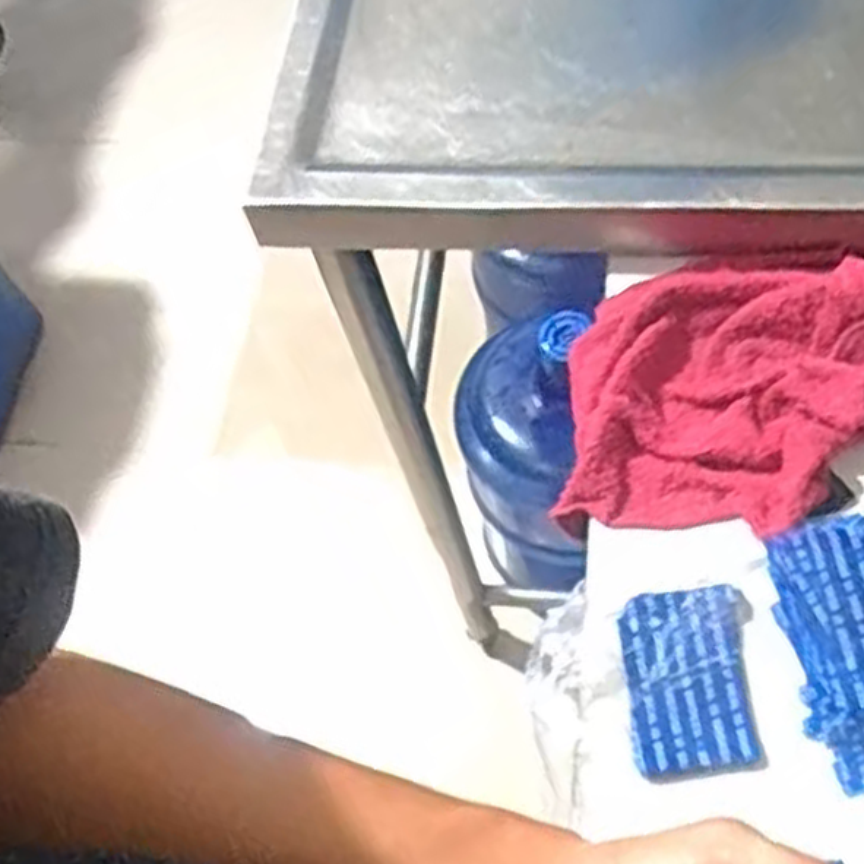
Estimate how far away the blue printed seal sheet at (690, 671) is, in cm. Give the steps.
Edges: (678, 590), (702, 775)
Real size ≈ 8.8 cm
Size in the image = √((702 - 678)² + (775 - 590)²) = 187 px
Focal length ≈ 1080 px
Distance = focal length × real size / size in the image = 1080 × 8.8 / 187 = 50.8 cm
